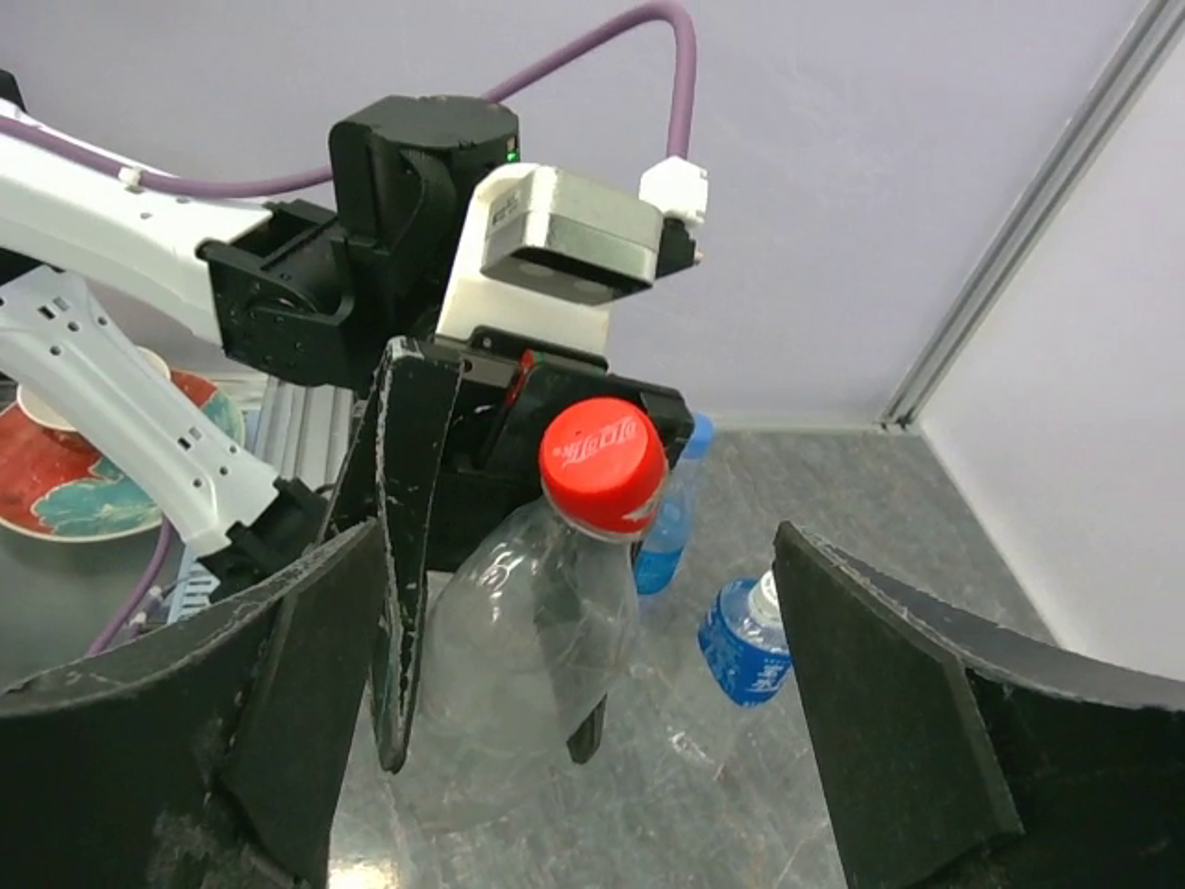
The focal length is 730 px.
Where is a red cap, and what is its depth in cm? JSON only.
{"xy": [602, 462], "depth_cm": 16.9}
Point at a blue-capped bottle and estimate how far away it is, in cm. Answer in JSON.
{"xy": [656, 565], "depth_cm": 60.3}
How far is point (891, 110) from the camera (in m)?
0.694
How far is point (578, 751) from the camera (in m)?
0.238
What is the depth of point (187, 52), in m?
0.564
